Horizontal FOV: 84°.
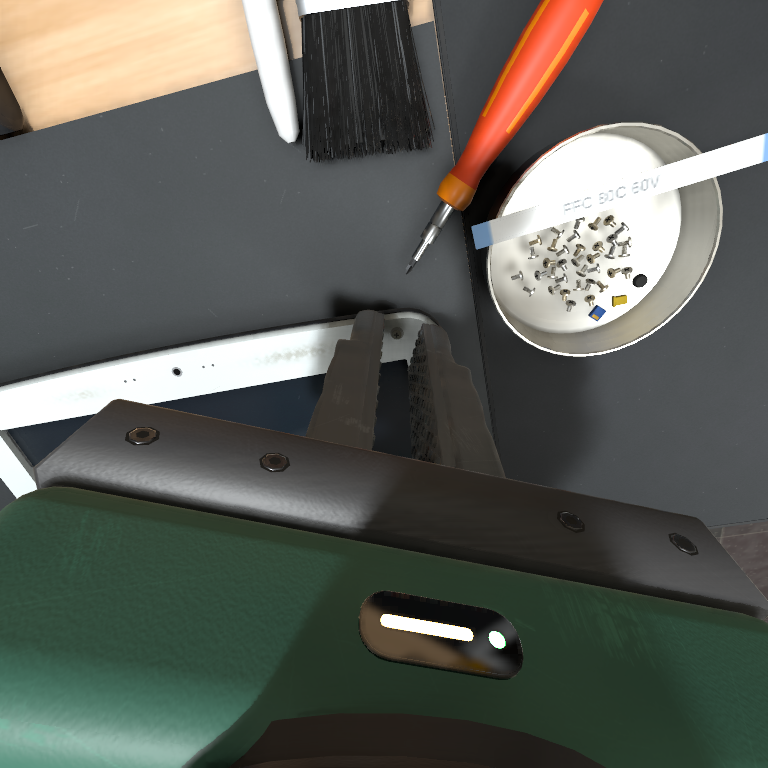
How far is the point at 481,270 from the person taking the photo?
19.7 centimetres

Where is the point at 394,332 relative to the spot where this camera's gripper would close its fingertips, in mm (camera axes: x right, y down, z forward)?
(-1, -6, 9)

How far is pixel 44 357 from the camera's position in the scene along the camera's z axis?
0.737 ft

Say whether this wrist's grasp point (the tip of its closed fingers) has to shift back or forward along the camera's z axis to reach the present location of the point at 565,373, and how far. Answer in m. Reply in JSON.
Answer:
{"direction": "forward", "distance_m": 0.036}

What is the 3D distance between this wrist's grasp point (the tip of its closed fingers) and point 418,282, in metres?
0.036

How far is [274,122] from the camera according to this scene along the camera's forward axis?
16.5 centimetres

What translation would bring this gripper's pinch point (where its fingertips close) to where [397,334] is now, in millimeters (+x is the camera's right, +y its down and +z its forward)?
(1, -5, 10)

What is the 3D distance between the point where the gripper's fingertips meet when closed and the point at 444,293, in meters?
0.039

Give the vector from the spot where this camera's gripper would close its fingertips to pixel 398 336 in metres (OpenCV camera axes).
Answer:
(0.001, -0.004, 0.010)

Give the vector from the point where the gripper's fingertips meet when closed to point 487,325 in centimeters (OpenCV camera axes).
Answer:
(4.5, -1.1, 2.5)

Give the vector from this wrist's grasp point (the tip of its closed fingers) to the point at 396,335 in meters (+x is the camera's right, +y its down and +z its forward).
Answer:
(0.000, -0.005, 0.010)

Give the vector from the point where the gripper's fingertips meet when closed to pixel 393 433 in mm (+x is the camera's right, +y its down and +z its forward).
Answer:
(0, 44, 45)

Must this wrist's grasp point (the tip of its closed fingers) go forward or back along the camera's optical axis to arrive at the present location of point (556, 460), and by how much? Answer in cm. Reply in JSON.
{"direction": "forward", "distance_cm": 6.1}

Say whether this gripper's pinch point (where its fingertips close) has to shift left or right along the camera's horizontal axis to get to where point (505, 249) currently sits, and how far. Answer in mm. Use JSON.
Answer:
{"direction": "right", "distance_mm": 49}

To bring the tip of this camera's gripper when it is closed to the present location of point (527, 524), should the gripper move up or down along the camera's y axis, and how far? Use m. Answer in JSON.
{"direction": "down", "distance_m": 0.040}

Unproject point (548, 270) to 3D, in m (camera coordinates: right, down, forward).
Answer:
(0.075, -0.052, 0.196)

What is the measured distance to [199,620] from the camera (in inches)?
1.74
